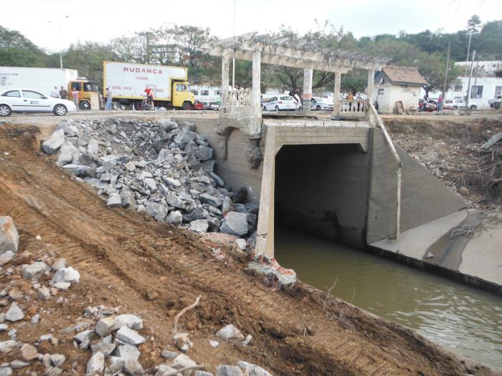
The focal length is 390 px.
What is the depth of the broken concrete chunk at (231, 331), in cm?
543.0
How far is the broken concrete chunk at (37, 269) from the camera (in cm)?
549.6
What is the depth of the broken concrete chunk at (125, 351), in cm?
430.5
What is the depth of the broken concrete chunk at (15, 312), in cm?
465.2
